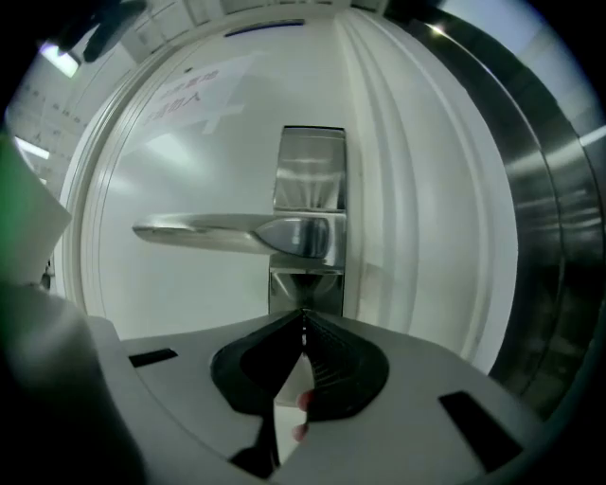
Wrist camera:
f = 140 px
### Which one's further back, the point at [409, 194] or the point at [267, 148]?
the point at [267, 148]

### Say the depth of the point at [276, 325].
7.9cm

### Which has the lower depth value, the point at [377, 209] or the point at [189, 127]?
the point at [377, 209]

